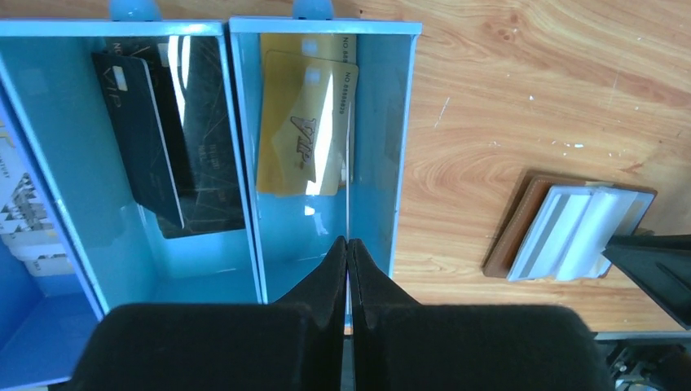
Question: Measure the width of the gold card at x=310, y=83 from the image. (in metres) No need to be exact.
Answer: Looks like 0.05 metres.

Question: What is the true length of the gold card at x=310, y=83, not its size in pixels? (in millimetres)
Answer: Probably 85 millimetres.

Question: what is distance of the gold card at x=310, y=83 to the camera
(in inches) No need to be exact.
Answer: That's 8 inches.

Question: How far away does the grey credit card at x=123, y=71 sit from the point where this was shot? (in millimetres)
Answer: It's 162 millimetres away.

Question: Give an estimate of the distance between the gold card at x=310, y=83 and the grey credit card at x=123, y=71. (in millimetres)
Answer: It's about 93 millimetres.

